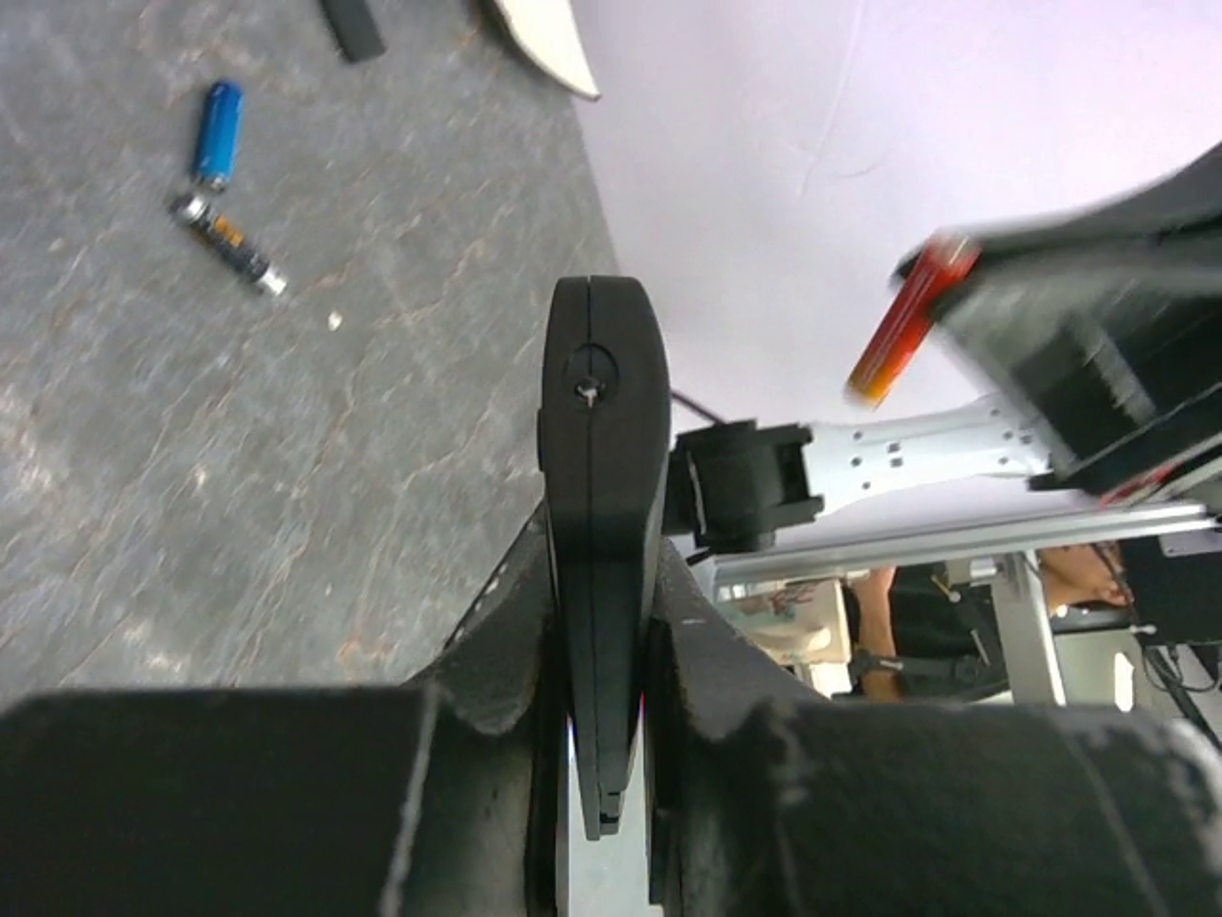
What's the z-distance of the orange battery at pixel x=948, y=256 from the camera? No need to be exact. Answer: Estimated at 16 cm.
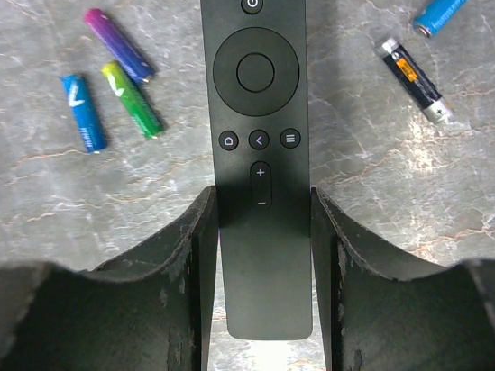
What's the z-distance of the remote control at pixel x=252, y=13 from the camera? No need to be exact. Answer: Estimated at 12 cm.
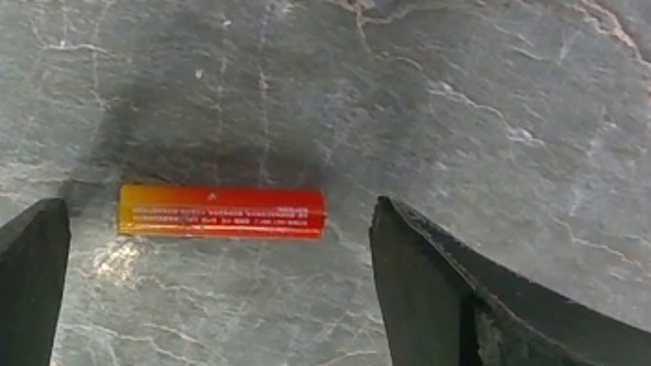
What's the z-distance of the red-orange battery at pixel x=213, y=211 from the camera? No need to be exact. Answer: Estimated at 15 cm.
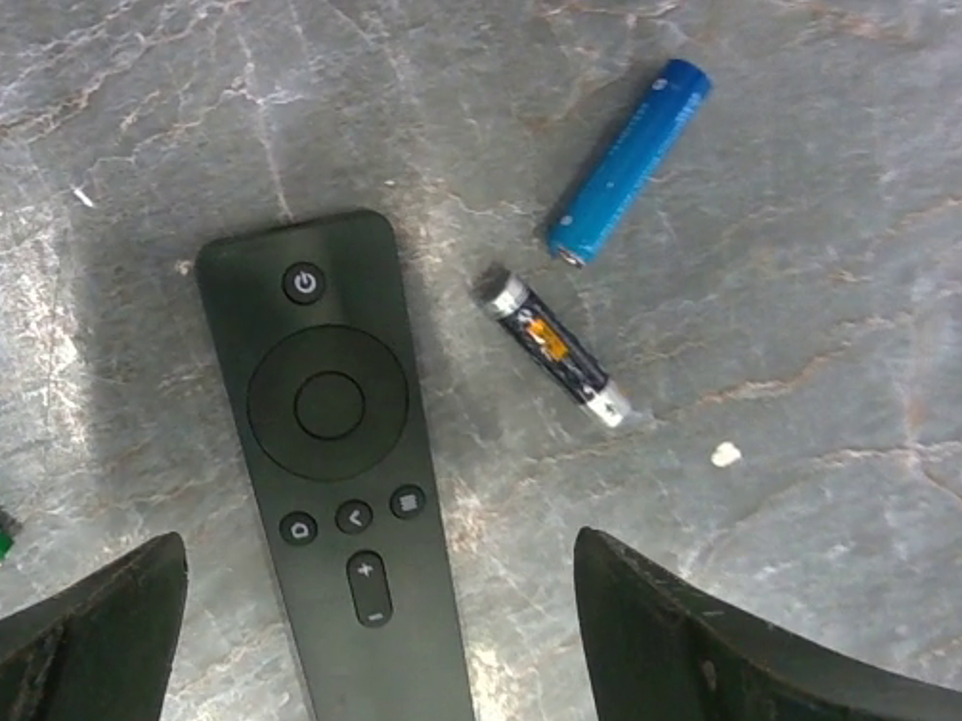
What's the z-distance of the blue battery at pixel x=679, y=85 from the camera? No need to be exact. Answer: Estimated at 14 cm.
